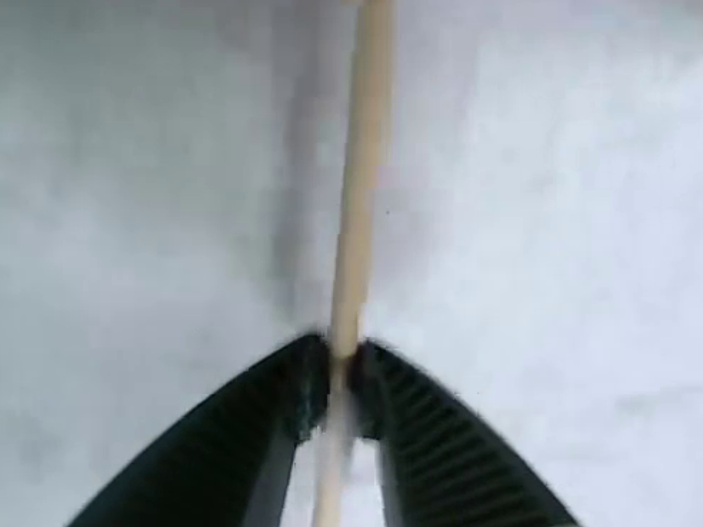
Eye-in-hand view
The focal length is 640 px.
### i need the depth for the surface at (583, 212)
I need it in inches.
5.3 inches

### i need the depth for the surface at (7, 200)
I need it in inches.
5.3 inches

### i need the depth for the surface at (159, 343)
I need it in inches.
5.7 inches

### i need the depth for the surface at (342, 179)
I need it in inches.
5.2 inches

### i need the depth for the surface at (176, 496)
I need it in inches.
3.6 inches

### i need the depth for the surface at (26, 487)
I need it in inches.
6.3 inches

